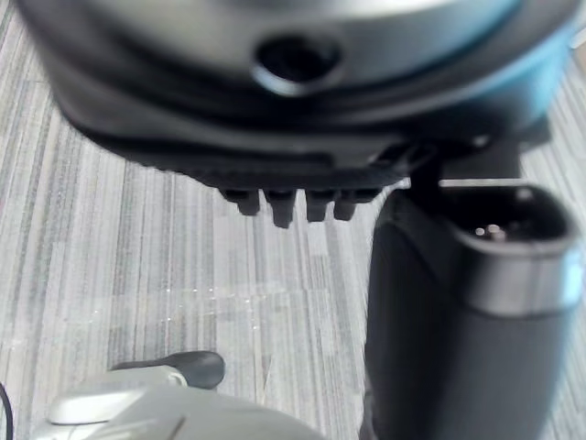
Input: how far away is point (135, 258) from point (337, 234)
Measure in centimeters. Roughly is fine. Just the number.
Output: 46
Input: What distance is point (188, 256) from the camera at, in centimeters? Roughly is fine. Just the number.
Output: 59
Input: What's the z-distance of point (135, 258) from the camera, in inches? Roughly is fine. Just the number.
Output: 22
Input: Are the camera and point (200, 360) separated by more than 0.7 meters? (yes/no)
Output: No.
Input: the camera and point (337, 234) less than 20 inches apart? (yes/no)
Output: No.
